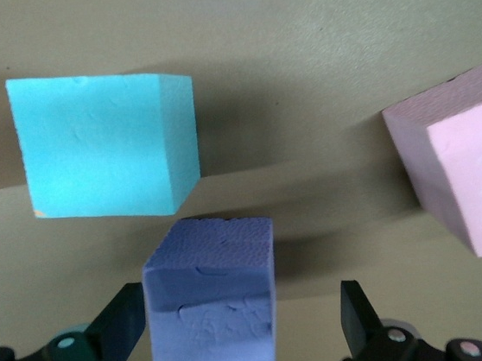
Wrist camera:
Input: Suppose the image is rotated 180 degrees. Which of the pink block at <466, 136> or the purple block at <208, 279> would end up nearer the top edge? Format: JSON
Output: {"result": "the purple block"}
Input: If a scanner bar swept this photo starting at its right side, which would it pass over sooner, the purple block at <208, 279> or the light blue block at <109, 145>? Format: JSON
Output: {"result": "the purple block"}
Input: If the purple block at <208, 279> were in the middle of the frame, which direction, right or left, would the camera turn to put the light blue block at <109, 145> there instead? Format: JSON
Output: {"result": "left"}
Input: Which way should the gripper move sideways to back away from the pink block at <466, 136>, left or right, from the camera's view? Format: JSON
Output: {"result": "left"}
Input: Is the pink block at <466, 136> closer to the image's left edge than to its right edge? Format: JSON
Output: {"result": "no"}
